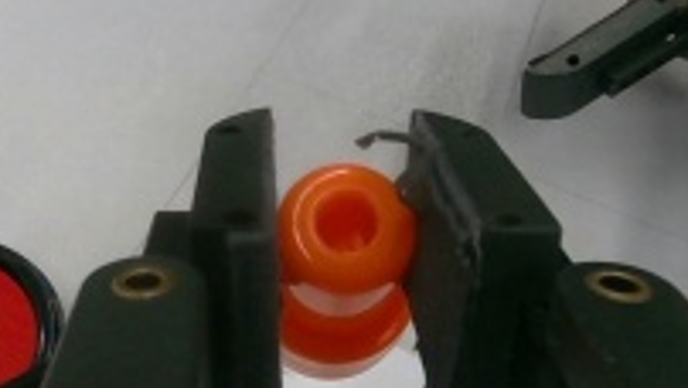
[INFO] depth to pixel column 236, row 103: 26.7 cm
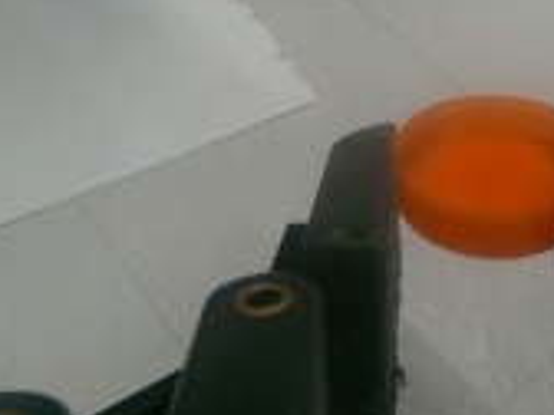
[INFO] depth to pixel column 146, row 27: 19.8 cm
